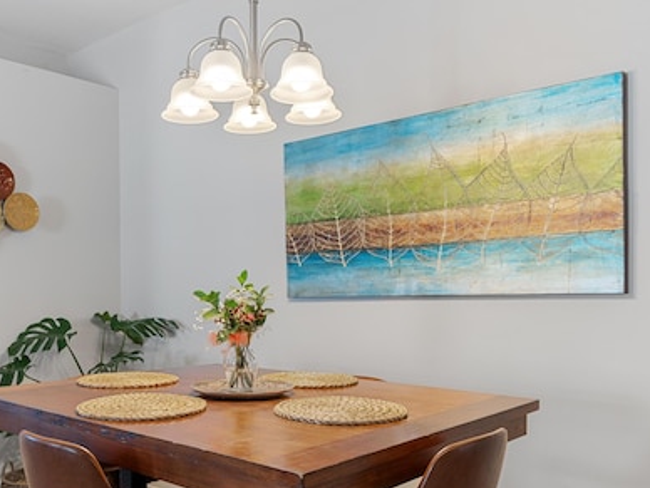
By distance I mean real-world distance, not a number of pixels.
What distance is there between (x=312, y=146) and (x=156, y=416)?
173 centimetres

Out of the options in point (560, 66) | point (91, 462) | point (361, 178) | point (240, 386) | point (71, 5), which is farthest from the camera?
point (71, 5)

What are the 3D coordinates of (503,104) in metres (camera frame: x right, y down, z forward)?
(0.64, -0.50, 2.53)

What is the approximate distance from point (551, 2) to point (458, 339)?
1.26 meters

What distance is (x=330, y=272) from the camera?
300cm

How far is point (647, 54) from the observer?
2.26 metres

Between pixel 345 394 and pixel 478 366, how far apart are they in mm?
725

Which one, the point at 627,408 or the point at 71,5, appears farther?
the point at 71,5

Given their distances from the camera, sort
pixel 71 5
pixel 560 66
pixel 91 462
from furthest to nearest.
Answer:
pixel 71 5 → pixel 560 66 → pixel 91 462

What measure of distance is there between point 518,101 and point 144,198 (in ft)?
7.55

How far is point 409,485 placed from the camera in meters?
2.69

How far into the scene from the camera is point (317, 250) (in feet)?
9.98

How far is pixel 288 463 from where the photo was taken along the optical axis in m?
1.24

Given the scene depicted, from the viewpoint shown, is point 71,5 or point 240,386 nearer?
point 240,386

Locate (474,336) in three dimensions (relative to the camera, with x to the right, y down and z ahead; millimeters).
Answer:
(566, 353, 2589)

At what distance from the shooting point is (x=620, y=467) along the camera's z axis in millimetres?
2257

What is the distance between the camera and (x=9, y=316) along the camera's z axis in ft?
11.6

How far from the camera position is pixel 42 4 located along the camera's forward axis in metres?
3.60

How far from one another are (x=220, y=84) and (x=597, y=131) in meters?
1.25

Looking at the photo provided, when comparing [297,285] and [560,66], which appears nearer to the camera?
[560,66]

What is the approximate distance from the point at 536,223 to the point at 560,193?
5.0 inches

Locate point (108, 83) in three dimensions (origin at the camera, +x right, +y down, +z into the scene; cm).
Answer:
(-136, -101, 414)

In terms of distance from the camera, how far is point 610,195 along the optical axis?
89.4 inches
